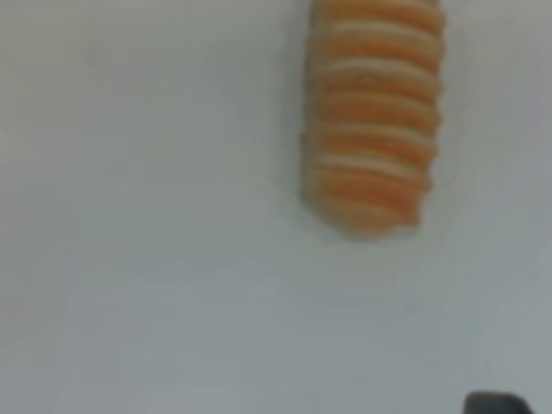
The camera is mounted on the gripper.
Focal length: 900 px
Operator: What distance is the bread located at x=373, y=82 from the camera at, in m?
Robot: 0.394 m, roughly.
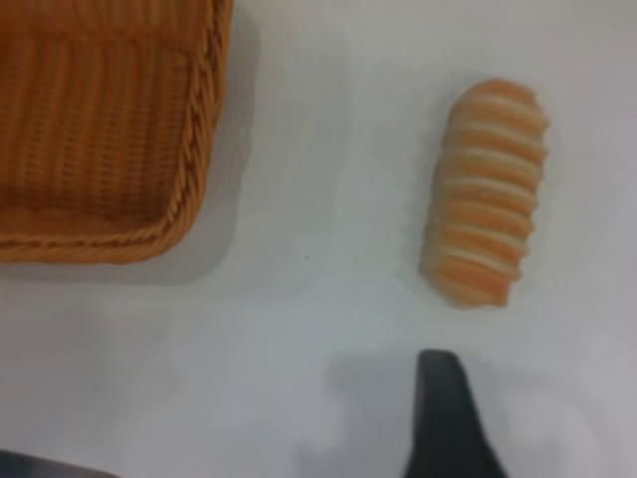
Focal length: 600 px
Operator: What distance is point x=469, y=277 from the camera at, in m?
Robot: 0.344 m, roughly.
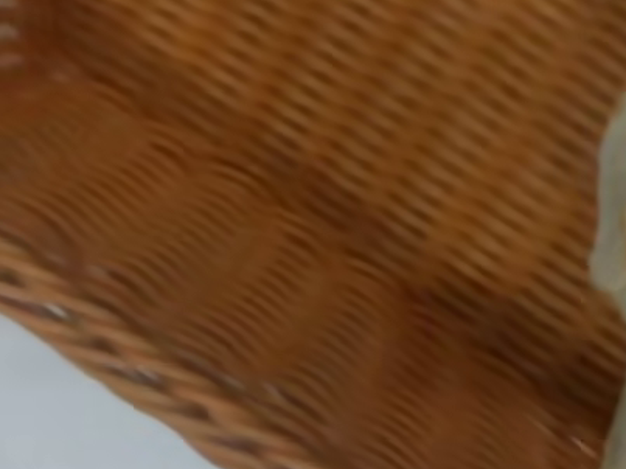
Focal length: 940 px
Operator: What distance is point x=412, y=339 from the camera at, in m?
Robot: 0.267 m, roughly.
